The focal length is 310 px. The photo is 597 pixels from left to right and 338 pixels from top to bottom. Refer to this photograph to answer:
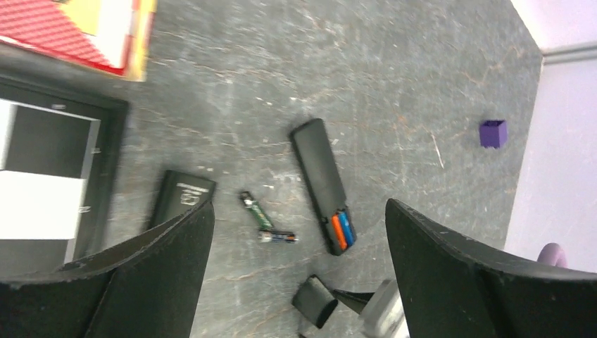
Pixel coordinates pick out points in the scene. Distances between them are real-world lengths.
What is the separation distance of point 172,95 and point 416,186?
335mm

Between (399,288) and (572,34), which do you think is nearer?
(399,288)

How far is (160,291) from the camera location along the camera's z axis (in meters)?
0.092

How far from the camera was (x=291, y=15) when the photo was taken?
271 millimetres

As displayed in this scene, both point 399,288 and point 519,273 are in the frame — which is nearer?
point 519,273

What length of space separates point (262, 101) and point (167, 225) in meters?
0.174

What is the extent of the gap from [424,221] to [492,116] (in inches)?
21.54

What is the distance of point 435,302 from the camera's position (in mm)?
94

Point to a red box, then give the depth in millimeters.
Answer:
[71, 32], 165 millimeters

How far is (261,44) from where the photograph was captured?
0.842 ft

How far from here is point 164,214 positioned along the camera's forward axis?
213mm

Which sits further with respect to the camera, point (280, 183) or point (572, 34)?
point (572, 34)

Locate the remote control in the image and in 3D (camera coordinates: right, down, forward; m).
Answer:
(318,165), at (0.015, -0.004, 0.294)

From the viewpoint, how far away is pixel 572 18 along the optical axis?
1.938 feet

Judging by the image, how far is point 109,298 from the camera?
68 millimetres

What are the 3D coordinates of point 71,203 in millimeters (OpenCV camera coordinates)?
(-133, 19, 173)

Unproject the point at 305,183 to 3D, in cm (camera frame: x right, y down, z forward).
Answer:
(0.2, 1.3, 30.2)

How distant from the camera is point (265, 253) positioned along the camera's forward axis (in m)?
0.285

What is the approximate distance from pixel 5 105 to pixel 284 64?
0.190 metres
